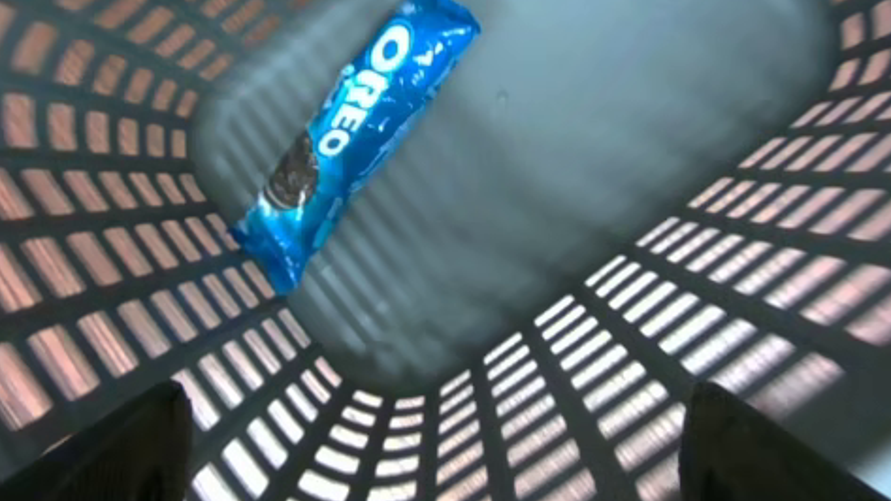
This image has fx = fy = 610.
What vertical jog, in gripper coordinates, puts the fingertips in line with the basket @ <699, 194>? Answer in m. 0.077 m down
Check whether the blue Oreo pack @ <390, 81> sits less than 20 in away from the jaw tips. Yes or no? Yes
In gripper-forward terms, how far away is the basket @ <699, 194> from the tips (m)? Approx. 0.242 m
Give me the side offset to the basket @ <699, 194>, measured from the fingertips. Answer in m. 0.154 m right
